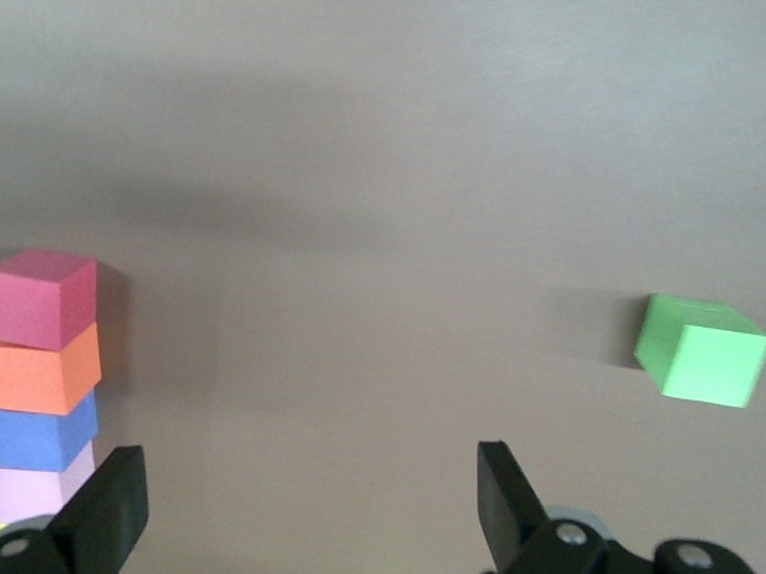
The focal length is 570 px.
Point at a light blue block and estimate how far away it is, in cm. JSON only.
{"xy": [29, 440], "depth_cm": 47.8}
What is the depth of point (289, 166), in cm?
45.4
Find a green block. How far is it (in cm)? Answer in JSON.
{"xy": [702, 351], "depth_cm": 41.1}
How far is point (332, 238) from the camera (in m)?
0.470
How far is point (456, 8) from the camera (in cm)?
40.8
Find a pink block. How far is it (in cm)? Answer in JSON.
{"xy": [38, 290], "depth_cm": 43.6}
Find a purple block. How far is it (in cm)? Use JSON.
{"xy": [22, 491], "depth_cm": 49.3}
